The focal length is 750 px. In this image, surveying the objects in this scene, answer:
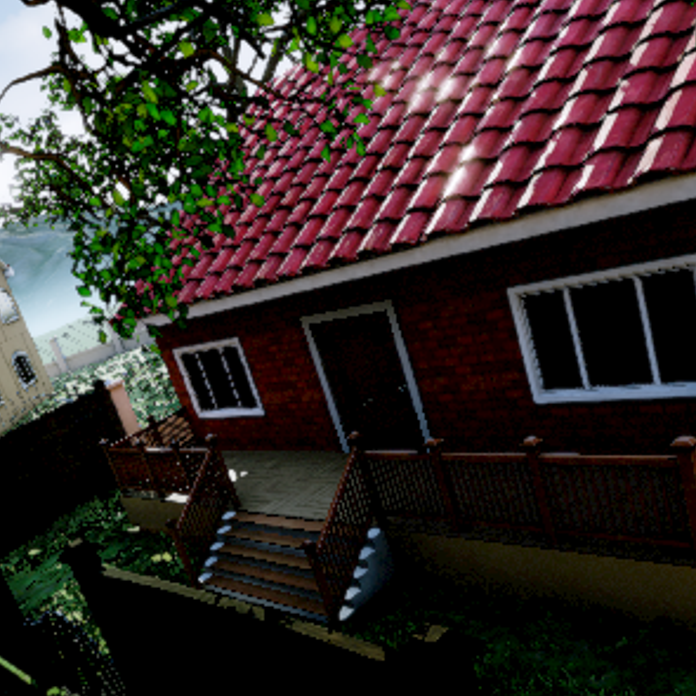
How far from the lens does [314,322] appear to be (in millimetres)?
11373

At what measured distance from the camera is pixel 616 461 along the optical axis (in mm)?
6855

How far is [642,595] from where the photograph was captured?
7046 millimetres

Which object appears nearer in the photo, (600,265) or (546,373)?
(600,265)

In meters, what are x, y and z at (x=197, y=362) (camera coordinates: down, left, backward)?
(0.30, 2.84, -13.79)

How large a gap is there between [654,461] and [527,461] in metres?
1.13

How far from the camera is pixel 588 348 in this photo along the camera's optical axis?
29.3ft

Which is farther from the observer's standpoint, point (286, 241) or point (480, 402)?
point (286, 241)

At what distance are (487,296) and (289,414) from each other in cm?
434

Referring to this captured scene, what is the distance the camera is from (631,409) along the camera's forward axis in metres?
8.83

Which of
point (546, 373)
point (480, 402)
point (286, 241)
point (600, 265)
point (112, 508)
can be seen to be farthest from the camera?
point (112, 508)

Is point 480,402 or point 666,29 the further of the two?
point 480,402

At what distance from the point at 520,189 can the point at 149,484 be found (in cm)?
765

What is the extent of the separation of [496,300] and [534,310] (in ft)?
1.48

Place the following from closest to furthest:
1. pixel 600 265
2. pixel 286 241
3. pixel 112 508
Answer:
pixel 600 265
pixel 286 241
pixel 112 508

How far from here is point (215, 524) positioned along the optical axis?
1066cm

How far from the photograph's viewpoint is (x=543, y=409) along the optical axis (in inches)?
374

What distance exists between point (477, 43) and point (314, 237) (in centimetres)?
320

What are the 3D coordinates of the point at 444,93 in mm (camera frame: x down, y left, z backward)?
(-3138, -1090, -10778)

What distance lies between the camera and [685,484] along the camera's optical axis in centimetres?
654

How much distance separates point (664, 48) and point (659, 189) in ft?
6.20

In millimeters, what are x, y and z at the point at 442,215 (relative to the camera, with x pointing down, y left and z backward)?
(-1336, -914, -8846)

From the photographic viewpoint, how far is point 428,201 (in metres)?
9.33
